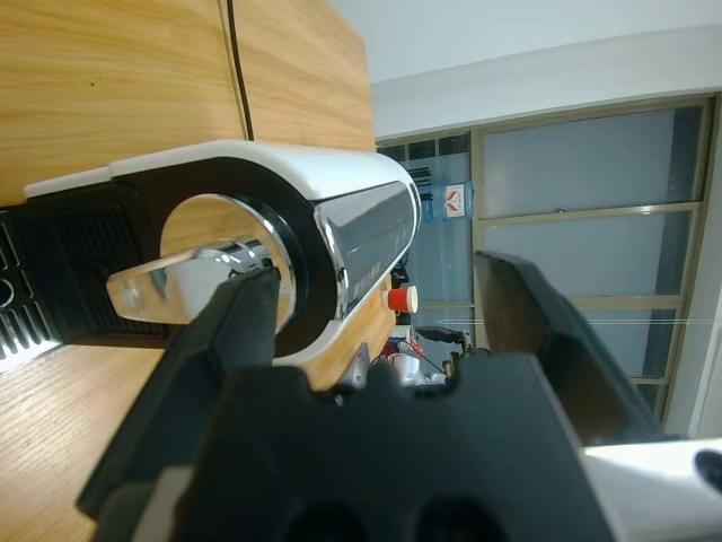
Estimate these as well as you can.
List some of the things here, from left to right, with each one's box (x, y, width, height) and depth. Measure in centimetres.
1. white black coffee machine: [0, 140, 421, 225], 16.5 cm
2. red white paper cup: [381, 286, 38, 27], 94.3 cm
3. blue plastic water bottle: [420, 183, 53, 39], 212.3 cm

